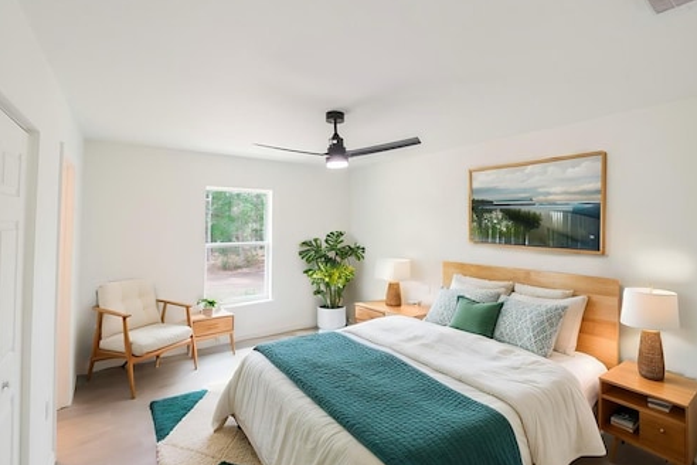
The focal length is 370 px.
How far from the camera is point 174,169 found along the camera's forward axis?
14.4 feet

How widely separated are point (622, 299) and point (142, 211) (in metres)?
4.65

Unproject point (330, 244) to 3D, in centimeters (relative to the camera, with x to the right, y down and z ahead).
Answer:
(-26, 16, 546)

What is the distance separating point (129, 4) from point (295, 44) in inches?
27.7

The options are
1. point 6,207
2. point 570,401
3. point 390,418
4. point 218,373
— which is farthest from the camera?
point 218,373

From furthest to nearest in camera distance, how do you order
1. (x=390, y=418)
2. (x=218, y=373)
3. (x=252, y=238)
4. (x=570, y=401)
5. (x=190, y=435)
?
(x=252, y=238) → (x=218, y=373) → (x=190, y=435) → (x=570, y=401) → (x=390, y=418)

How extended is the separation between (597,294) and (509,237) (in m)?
0.89

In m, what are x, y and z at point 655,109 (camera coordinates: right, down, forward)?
(2.26, -0.91, 2.70)

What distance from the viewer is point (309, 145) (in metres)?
3.97

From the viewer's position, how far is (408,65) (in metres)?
2.03

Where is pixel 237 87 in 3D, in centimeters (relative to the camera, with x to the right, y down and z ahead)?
(-71, -93, 233)

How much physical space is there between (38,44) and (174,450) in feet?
8.49

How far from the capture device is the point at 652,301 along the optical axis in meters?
2.47

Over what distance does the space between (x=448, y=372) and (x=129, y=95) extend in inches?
112

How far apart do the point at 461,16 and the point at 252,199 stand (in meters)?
4.04

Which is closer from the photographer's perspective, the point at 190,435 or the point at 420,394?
the point at 420,394

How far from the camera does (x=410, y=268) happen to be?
460cm

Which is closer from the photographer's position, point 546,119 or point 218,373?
point 546,119

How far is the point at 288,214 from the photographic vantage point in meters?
5.29

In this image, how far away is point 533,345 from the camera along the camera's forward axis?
2841 millimetres

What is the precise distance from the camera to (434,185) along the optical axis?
4.42 m

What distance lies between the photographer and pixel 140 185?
417cm

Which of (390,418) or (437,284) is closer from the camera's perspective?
(390,418)
